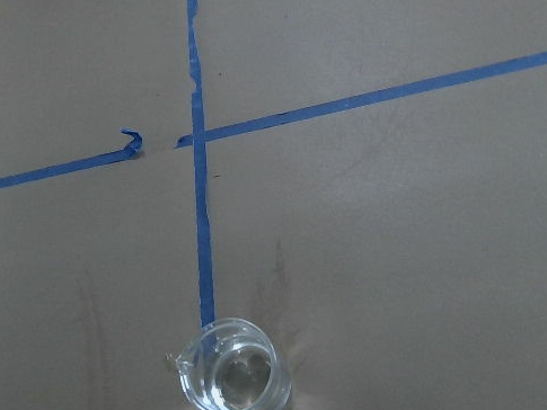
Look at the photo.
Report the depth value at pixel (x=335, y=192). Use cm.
35.8 cm
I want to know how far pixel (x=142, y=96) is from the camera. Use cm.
43.4 cm
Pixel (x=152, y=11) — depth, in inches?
18.8 in
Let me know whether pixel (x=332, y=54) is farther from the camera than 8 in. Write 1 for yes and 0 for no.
1
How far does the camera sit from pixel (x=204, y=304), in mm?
340 mm
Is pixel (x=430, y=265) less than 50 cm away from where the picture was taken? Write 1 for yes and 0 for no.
1
